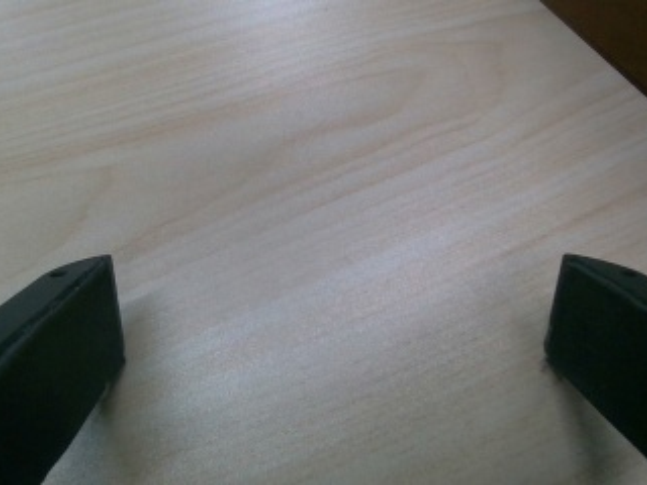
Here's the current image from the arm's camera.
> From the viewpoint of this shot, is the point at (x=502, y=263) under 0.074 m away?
no
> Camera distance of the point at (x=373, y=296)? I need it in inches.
Close to 4.3 in.
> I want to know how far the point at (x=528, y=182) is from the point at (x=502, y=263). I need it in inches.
Roughly 1.1 in.
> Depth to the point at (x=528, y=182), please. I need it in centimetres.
The depth is 12.6 cm.
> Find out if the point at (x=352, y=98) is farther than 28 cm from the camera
no
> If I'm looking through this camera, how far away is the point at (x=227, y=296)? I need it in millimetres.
It's 106 mm away.
